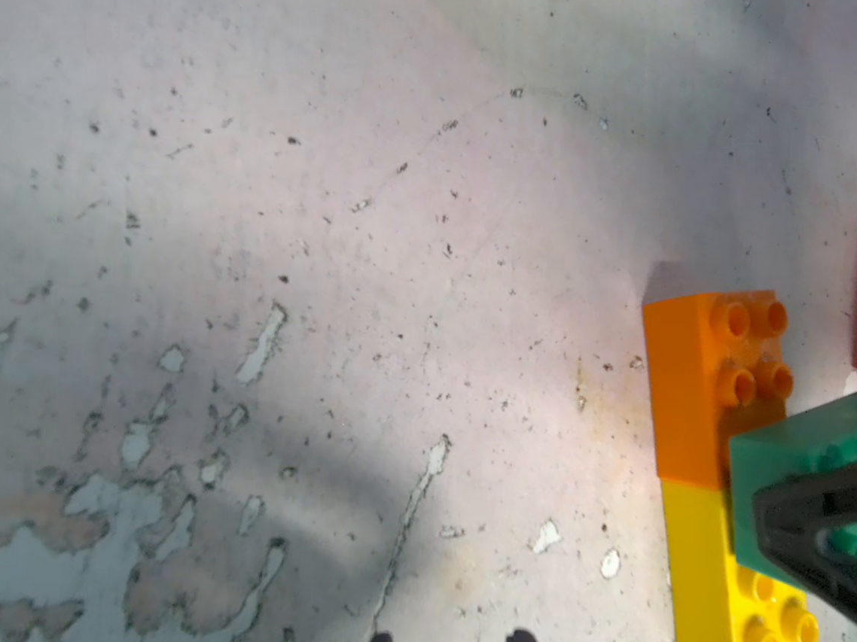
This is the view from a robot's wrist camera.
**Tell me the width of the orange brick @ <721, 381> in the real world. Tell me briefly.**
For the orange brick @ <721, 381>, the width is 3.8 centimeters.

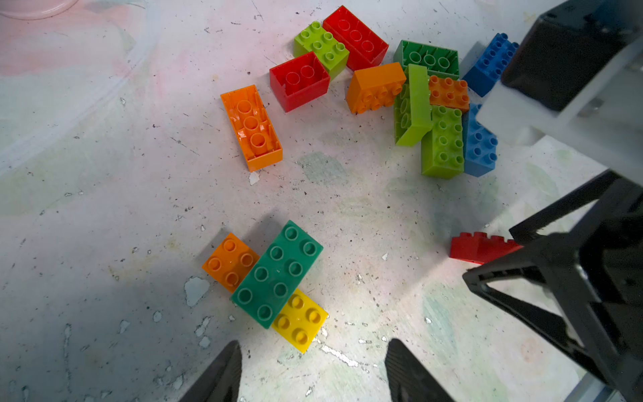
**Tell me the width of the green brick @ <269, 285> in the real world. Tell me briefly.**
For the green brick @ <269, 285>, the width is 3.1 centimeters.

